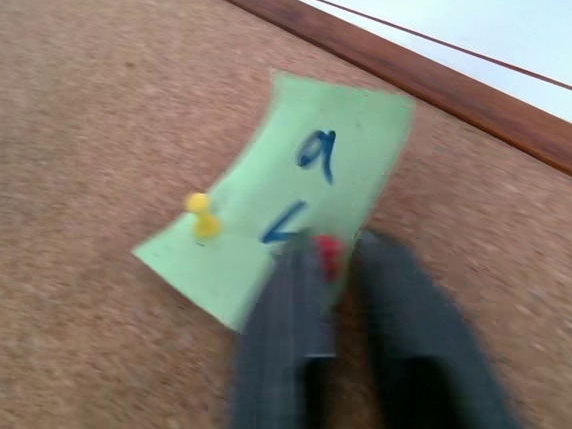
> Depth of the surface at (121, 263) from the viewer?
11.3 centimeters
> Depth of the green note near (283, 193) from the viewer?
12.0 centimeters
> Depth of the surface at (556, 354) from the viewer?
9.3 centimeters
